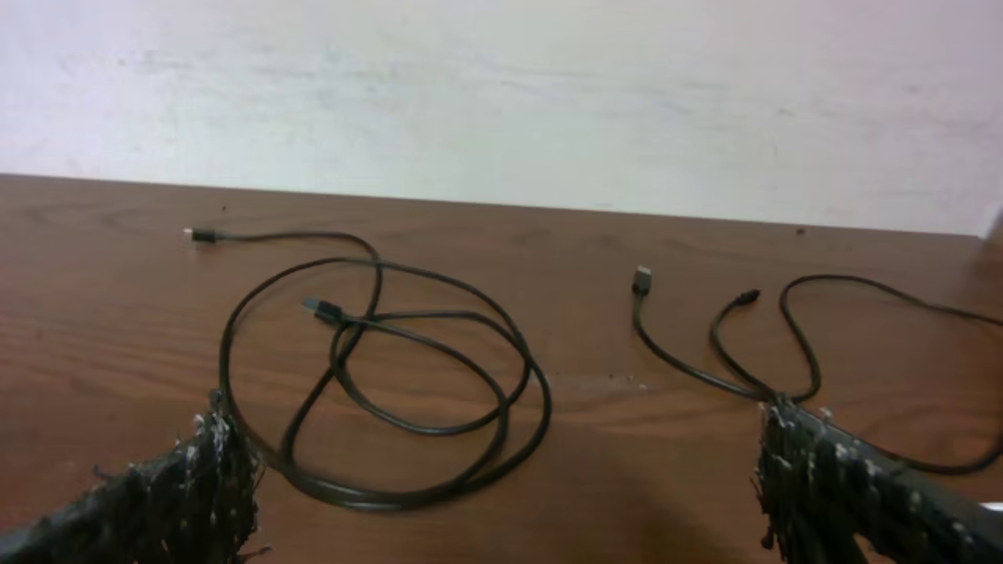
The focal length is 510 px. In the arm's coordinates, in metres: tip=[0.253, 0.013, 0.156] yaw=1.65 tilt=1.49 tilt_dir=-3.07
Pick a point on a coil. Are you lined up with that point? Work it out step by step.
Coil: at (643, 282)
Spot straight below the gripper: below the picture
Gap right in the picture ≈ 0.136 m
Gap up in the picture ≈ 0.339 m
Picture right, in the arm's axes = (cos(yaw), sin(yaw)) = (cos(1.65), sin(1.65)) = (-0.079, 0.997)
Picture up, in the arm's axes = (-sin(yaw), cos(yaw)) = (-0.997, -0.079)
Move = gap right · picture right + gap up · picture up = 0.136 · (-0.079, 0.997) + 0.339 · (-0.997, -0.079) = (-0.349, 0.109) m
New position = tip + move = (0.253, 0.013) + (-0.349, 0.109) = (-0.096, 0.122) m
Length of the move = √((-0.349)² + 0.109²) = 0.366 m
Lined up (within 0.02 m)? 0.366 ≥ 0.02, so no
